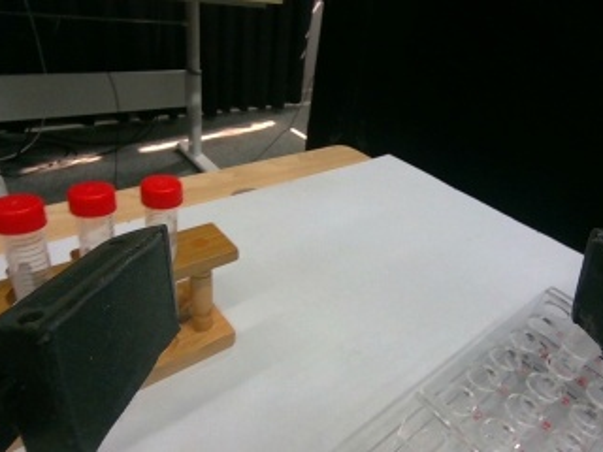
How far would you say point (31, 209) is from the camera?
190mm

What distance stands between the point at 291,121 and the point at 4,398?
2.53 m

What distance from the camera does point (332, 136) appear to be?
5.314 feet

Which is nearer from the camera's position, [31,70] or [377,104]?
[377,104]

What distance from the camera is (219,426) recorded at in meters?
0.25

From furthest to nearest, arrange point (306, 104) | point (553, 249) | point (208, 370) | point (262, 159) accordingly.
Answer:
point (306, 104), point (262, 159), point (553, 249), point (208, 370)

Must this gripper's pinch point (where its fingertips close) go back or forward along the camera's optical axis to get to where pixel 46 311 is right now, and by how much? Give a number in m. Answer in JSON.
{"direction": "back", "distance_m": 0.051}

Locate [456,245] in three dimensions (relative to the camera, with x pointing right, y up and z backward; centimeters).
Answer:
(17.4, -2.2, -44.5)

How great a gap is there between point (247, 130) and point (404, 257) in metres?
1.98

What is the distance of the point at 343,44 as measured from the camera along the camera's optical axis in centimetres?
141.3

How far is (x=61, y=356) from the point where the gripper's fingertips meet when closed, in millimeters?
75

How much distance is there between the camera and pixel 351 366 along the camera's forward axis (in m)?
0.30

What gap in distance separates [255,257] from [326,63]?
123.9 cm

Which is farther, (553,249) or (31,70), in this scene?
(31,70)

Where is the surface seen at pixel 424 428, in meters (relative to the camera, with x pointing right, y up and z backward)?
(0.080, -0.131, -0.257)

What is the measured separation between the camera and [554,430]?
18.9cm

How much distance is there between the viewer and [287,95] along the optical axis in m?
2.65

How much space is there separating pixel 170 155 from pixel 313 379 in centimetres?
179.6

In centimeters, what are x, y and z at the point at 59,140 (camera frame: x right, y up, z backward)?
(-107.4, 38.3, -190.9)

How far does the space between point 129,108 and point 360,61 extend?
922 mm

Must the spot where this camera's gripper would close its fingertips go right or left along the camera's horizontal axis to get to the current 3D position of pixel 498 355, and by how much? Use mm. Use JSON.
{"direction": "right", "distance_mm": 95}

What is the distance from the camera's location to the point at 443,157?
4.100ft

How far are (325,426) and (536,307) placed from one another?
0.529 feet

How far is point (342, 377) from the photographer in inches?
11.30

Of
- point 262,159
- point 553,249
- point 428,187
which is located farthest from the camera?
point 262,159

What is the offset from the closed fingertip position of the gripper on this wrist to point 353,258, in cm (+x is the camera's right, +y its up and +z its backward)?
(3.3, -2.5, -29.2)

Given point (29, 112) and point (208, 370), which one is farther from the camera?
point (29, 112)
